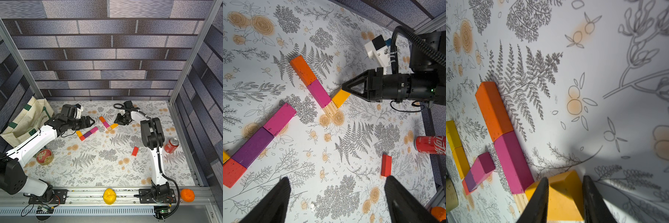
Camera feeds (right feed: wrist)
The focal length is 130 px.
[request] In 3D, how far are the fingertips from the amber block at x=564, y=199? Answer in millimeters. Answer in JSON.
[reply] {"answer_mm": 11}
